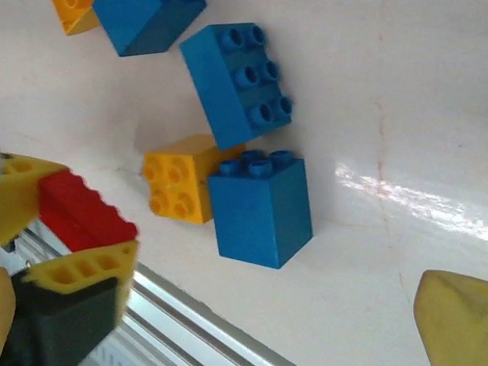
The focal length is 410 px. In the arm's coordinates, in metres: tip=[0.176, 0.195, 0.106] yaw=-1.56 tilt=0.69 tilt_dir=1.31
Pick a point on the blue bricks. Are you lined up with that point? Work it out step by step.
Blue bricks: at (237, 85)
Spot straight below the gripper: (361, 171)
Gap right in the picture ~ -0.043 m
Gap up in the picture ~ 0.034 m
Picture right, in the arm's axes = (cos(yaw), sin(yaw)) = (cos(-1.56), sin(-1.56)) = (0.011, -1.000)
Picture up, in the arm's axes = (-sin(yaw), cos(yaw)) = (1.000, 0.011)
Move = gap right * picture right + gap up * picture up = -0.043 * (0.011, -1.000) + 0.034 * (1.000, 0.011) = (0.034, 0.043) m
New position = tip + move = (0.176, 0.195) + (0.034, 0.043) = (0.210, 0.238) m
Distance to move = sqrt(0.034**2 + 0.043**2) = 0.055 m
Lined up (within 0.02 m)? 0.055 >= 0.02, so no
